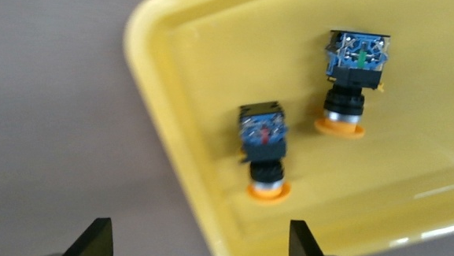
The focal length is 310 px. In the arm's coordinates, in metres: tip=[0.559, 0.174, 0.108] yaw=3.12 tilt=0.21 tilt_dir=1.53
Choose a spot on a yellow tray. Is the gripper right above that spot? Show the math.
Yellow tray: pixel (235, 37)
Going straight down, the gripper lands at: (211, 143)
Gap right in the picture ~ 0.022 m
Gap up in the picture ~ 0.090 m
Picture right, in the arm's axes = (cos(yaw), sin(yaw)) = (cos(3.12), sin(3.12)) = (-1.000, 0.022)
Picture up, in the arm's axes = (-sin(yaw), cos(yaw)) = (-0.022, -1.000)
Move = gap right * picture right + gap up * picture up = 0.022 * (-1.000, 0.022) + 0.090 * (-0.022, -1.000) = (-0.024, -0.090) m
New position = tip + move = (0.559, 0.174) + (-0.024, -0.090) = (0.535, 0.084) m
Length of the move = sqrt((-0.024)**2 + (-0.090)**2) = 0.093 m
Lined up (within 0.02 m)? 0.093 >= 0.02, so no
